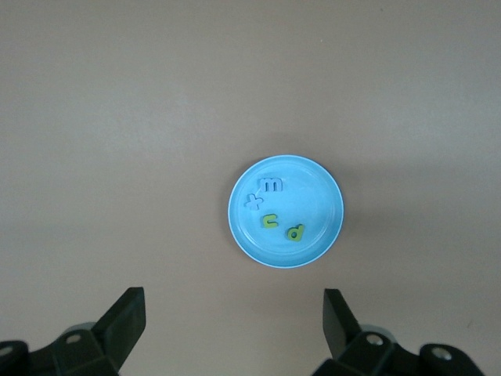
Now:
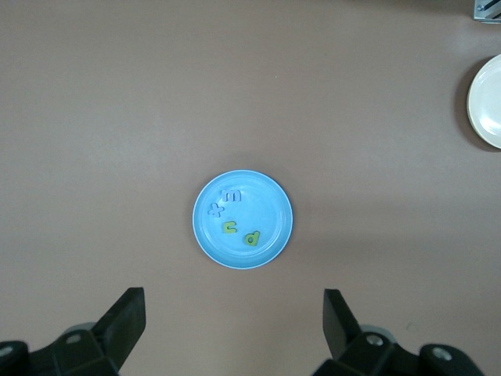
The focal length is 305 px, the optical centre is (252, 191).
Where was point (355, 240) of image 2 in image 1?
[412, 231]
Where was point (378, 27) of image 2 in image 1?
out of view
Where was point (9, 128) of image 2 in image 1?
[9, 113]
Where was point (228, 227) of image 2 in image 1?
[268, 221]
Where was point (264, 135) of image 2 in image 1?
[308, 112]
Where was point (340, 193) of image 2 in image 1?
[396, 178]
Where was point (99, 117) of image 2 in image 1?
[112, 96]
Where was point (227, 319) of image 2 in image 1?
[268, 321]
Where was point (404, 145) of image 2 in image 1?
[474, 119]
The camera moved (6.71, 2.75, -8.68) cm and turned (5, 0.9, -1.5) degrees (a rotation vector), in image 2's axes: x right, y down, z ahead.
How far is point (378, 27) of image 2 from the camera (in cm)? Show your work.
Match in image 1: out of view, so can't triangulate
Depth by eye ≈ 61.6 cm
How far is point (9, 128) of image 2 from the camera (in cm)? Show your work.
Match in image 1: (9, 113)
Lens distortion: small
Without the rotation = (9, 113) rotated by (-5, -0.9, 1.5) degrees = (8, 134)
Parallax in y = 134 - 128 = 6 px, too small to triangulate
Depth by eye ≈ 60.6 cm
